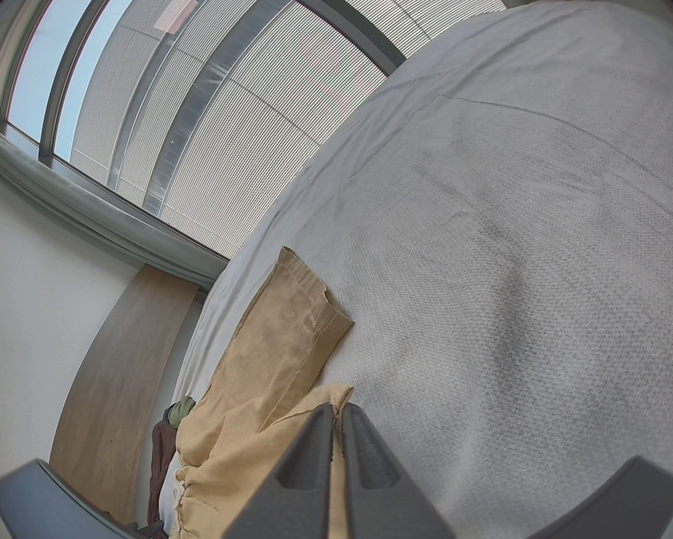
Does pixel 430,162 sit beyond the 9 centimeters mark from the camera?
yes
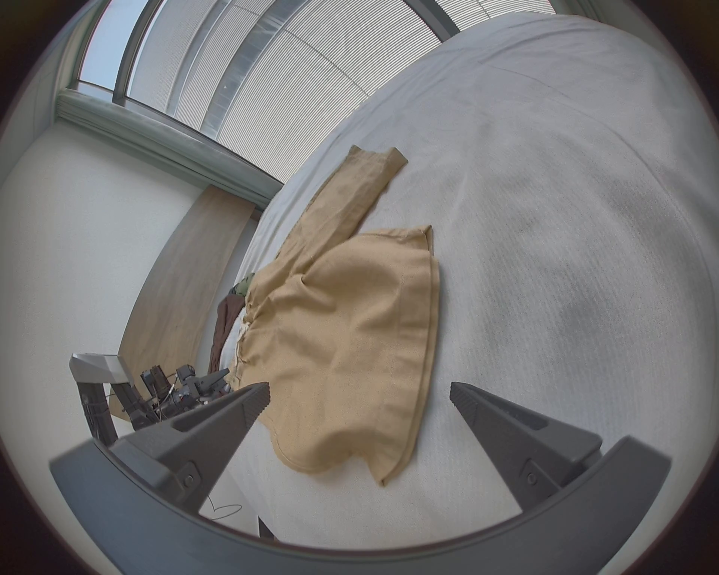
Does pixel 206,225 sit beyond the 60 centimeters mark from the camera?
yes
